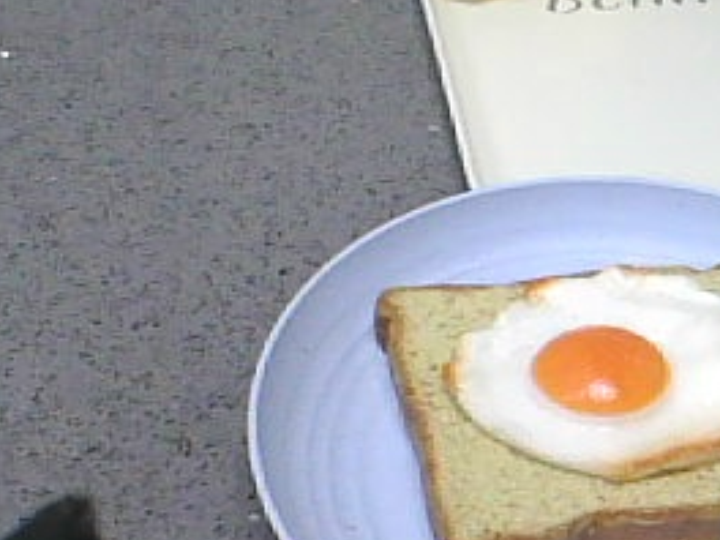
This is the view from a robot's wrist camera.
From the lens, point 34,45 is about 0.627 m away.
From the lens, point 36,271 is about 0.499 m away.
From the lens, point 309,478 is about 0.397 m away.
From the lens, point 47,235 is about 0.516 m away.
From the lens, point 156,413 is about 0.442 m away.
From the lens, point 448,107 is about 0.574 m away.
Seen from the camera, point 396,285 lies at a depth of 0.459 m.
